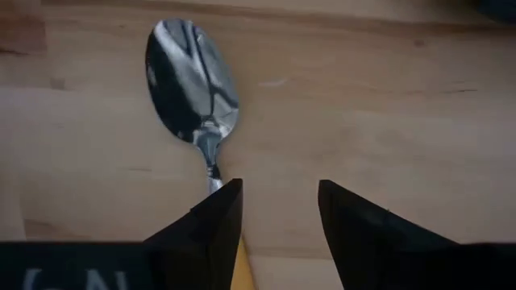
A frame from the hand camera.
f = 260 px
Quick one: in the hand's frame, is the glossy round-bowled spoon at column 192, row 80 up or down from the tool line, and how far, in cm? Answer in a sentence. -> The up/down move of the end effector in its own frame that lines it up with the glossy round-bowled spoon at column 192, row 80 is 4.3 centimetres up.
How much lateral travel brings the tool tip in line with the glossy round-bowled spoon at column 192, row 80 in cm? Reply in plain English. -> For the glossy round-bowled spoon at column 192, row 80: 4.2 centimetres to the left.
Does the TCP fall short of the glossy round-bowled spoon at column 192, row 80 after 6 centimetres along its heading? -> No
